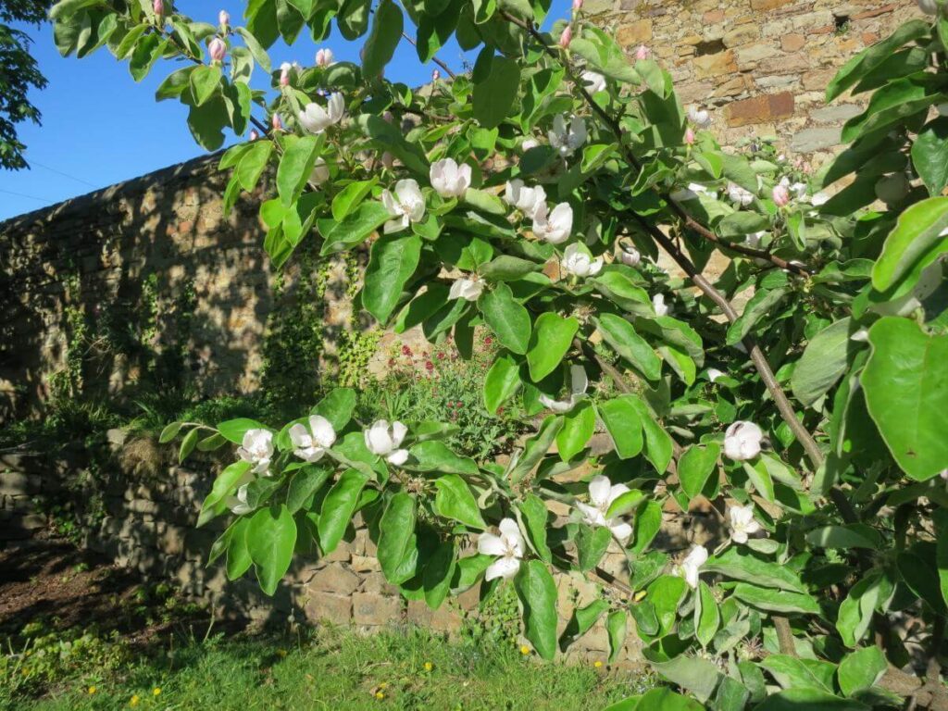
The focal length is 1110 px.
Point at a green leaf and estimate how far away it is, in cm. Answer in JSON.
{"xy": [754, 570], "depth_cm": 89.6}
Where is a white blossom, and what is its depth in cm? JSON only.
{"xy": [602, 506], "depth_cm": 91.9}
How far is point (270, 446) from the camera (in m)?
0.87
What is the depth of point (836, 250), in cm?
99.8
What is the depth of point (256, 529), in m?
0.85
